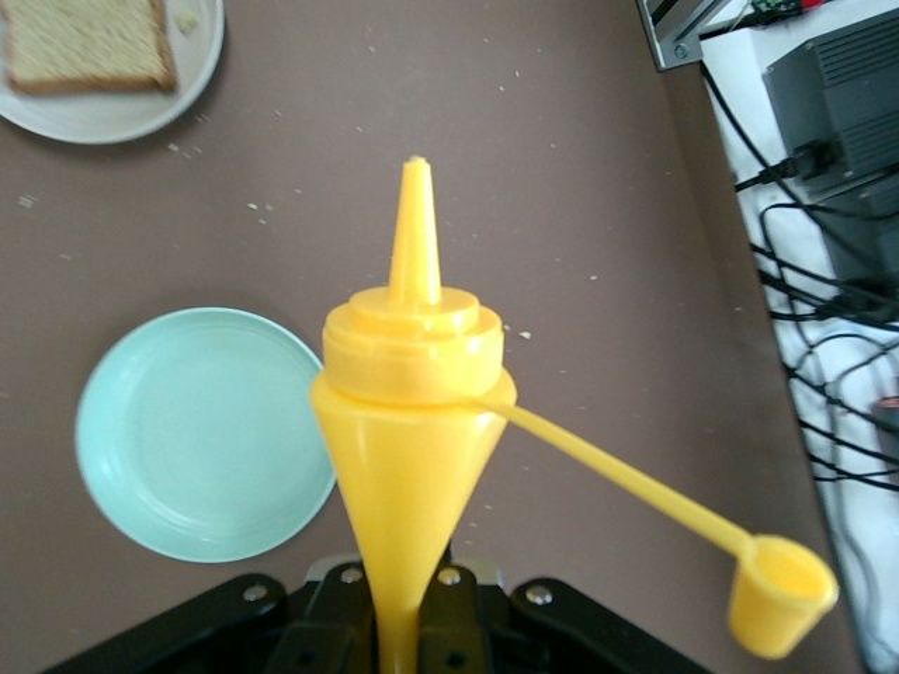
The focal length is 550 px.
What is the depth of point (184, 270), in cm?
43.6
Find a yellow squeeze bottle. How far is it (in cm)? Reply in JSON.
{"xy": [413, 347], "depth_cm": 10.2}
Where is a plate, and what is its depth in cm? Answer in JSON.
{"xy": [204, 459], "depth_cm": 43.8}
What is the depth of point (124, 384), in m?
0.423
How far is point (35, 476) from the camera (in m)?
0.429
